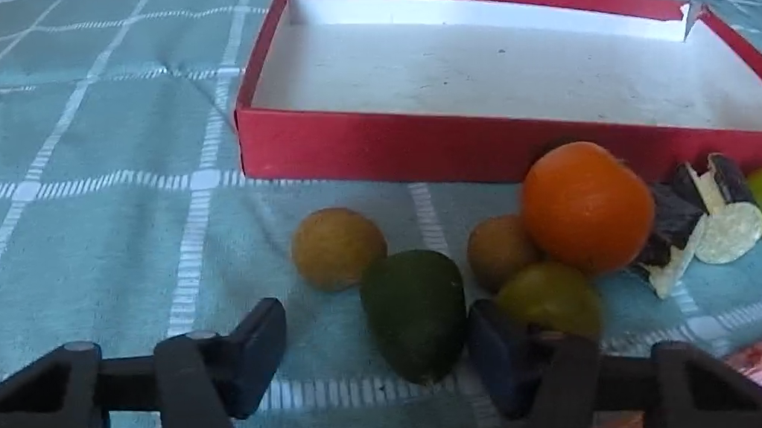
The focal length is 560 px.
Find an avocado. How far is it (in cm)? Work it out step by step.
Position in the image: (413, 294)
Endpoints: (405, 252), (427, 383)
Size in pixels = sqrt((427 - 405)^2 + (383 - 252)^2) = 133 px
Real size ≈ 3.7 cm
Distance from the camera = focal length * real size / size in pixels = 560 * 3.7 / 133 = 15.6 cm
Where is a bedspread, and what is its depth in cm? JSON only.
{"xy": [28, 179], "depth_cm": 22.2}
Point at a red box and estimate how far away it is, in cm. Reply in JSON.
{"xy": [355, 62], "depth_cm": 32.1}
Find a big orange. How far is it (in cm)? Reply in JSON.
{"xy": [587, 210], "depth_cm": 15.0}
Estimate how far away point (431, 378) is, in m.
0.14
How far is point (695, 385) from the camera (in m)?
0.08
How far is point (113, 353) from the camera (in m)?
0.15
